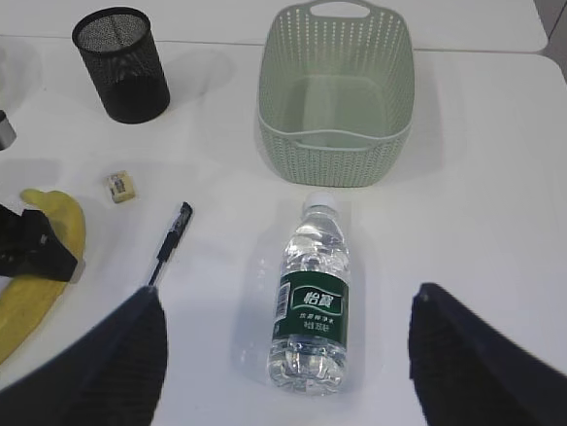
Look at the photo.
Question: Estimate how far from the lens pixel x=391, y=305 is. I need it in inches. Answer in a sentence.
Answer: In camera coordinates, pixel x=391, y=305 has a depth of 17.0 in.

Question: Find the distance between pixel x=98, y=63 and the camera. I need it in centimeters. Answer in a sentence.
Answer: Along the camera's viewing axis, pixel x=98, y=63 is 50.0 cm out.

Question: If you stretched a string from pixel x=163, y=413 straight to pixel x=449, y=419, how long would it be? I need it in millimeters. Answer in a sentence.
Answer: The estimated distance from pixel x=449, y=419 to pixel x=163, y=413 is 341 mm.

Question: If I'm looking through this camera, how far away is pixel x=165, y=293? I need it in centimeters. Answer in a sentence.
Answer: The distance between the lens and pixel x=165, y=293 is 44.8 cm.

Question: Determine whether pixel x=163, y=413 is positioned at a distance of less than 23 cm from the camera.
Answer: No

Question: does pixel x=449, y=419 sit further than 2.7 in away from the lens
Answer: Yes

